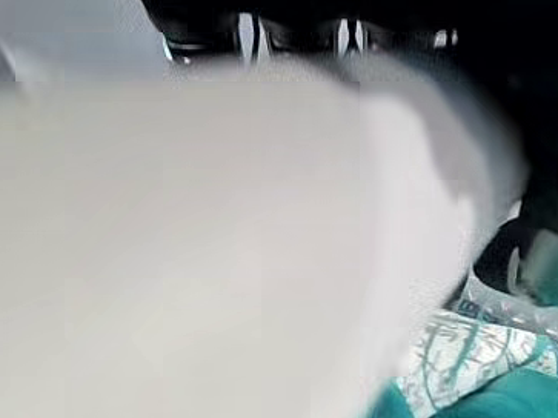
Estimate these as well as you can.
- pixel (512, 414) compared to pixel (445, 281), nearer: pixel (445, 281)
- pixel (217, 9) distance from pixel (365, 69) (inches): 1.8
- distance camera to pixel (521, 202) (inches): 3.0
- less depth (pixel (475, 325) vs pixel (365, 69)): pixel (365, 69)
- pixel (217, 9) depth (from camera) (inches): 4.0
